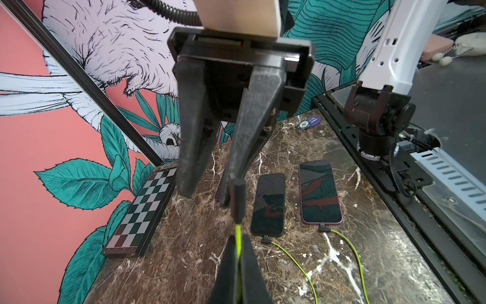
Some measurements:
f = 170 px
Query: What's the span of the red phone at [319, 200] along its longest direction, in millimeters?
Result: 144 millimeters.
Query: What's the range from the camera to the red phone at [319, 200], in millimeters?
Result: 352 millimeters.
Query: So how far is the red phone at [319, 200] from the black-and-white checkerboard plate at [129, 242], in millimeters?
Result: 498 millimeters.
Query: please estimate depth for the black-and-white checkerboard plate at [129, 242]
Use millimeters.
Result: 462 millimeters.
